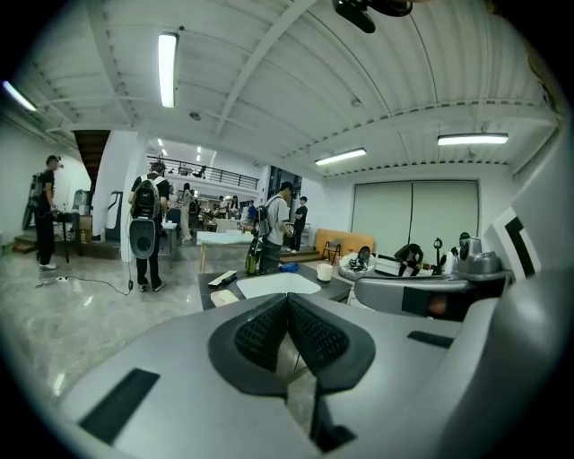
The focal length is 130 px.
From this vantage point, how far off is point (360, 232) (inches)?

Around 161.7 in.

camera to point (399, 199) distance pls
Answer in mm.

Point (399, 199) sits about 3210 mm away.

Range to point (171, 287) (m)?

The depth is 1.604 m.

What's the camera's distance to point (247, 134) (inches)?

Roughly 105.0 in.

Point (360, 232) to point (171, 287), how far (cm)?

Roughly 489.6 cm.

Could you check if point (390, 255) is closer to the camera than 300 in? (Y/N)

Y.

